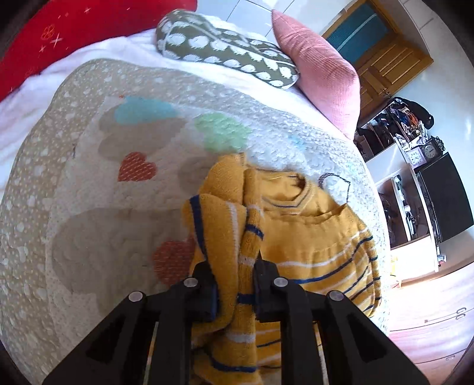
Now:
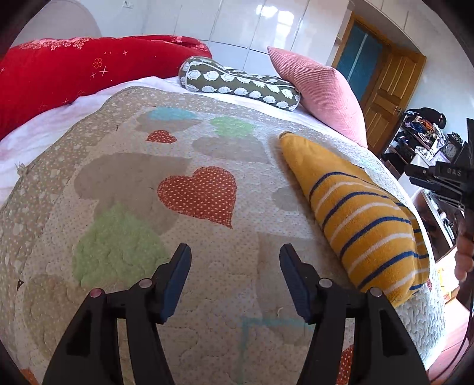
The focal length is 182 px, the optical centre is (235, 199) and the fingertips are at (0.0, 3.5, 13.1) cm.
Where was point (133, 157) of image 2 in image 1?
[109, 218]
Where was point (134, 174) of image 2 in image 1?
[117, 249]
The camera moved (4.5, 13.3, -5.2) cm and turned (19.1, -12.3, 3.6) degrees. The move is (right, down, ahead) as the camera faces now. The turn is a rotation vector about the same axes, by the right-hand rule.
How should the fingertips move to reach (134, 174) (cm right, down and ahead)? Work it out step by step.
Same point in image 1: (117, 249)
Lens distortion: too large to triangulate
Estimated depth ≈ 19.2 cm
Right of the camera ≈ -12.1 cm
Down from the camera ≈ -2.9 cm
Offset = (right, down, depth) - fingertips = (-12.1, -2.9, 19.2) - (0.0, 3.5, 13.1) = (-12.1, -6.4, 6.1) cm
Would the fingertips close on that exact spot? no
